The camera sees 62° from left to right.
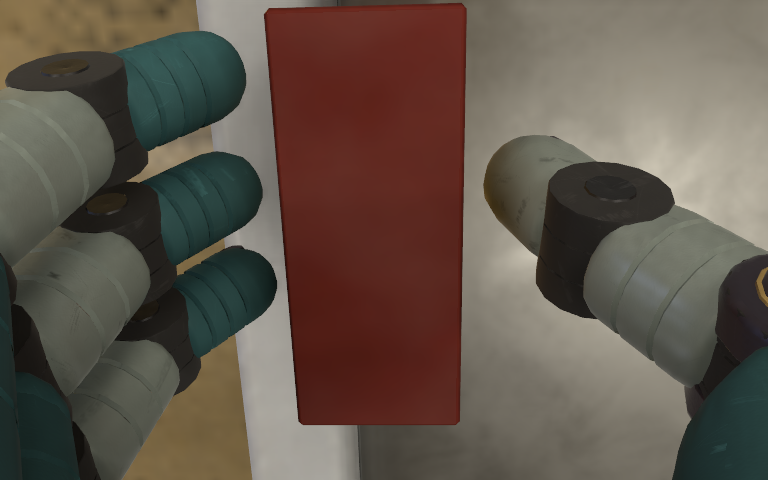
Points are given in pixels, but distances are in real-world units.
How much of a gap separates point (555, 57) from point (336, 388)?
0.645ft

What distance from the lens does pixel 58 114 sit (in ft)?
0.44

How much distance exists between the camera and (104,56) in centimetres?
15.5

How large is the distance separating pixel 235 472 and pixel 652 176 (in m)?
1.49

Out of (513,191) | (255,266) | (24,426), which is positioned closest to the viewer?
(24,426)

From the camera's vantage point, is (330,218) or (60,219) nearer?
(60,219)

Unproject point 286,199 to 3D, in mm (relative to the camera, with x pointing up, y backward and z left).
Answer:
(10, -157, 24)

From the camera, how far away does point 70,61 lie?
0.15m

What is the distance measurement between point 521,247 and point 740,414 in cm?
22.3

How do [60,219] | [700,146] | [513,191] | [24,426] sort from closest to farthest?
1. [24,426]
2. [60,219]
3. [513,191]
4. [700,146]

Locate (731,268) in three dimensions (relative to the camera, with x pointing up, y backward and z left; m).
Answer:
(-0.006, -0.136, -0.073)

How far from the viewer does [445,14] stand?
0.462 feet

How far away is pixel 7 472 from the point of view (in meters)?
0.07

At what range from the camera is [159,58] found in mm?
159

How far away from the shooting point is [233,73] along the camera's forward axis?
0.565ft

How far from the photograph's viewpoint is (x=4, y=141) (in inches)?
4.82

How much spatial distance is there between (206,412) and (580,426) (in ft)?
4.01

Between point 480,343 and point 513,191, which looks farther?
point 480,343

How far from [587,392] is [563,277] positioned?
21.2 centimetres

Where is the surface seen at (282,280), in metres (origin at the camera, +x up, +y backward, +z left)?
(-0.018, -0.279, 0.044)

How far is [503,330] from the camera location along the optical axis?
0.34 metres

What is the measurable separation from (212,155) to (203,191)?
0.02 metres

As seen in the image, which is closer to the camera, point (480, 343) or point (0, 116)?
point (0, 116)
